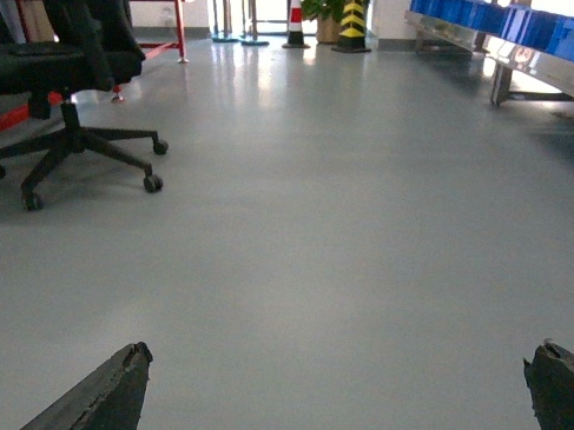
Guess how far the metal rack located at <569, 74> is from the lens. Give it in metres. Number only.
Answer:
1.70
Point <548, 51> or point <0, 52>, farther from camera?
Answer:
point <548, 51>
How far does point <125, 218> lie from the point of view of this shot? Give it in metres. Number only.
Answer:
1.45
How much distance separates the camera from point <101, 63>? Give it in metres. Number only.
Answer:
1.42
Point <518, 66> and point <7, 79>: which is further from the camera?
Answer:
point <518, 66>
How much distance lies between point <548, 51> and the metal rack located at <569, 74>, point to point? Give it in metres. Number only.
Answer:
0.25
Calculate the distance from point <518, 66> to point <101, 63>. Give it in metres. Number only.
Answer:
1.70
